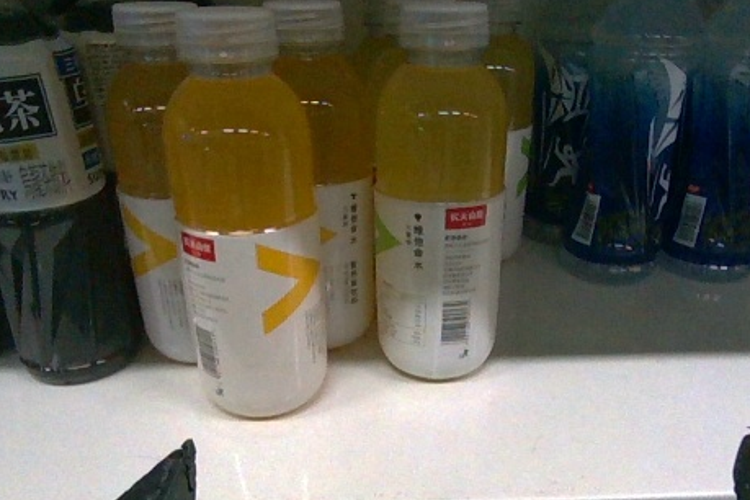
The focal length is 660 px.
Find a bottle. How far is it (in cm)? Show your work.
Position in the image: (239, 144)
Endpoints: (223, 7), (268, 415)
Size in the image = sqrt((268 - 223)^2 + (415 - 7)^2) = 410 px
Real size: about 18.3 cm
Distance from the camera = focal length * real size / size in the image = 660 * 18.3 / 410 = 29.5 cm
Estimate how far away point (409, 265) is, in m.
0.326
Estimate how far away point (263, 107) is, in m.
0.267
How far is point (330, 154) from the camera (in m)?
0.319
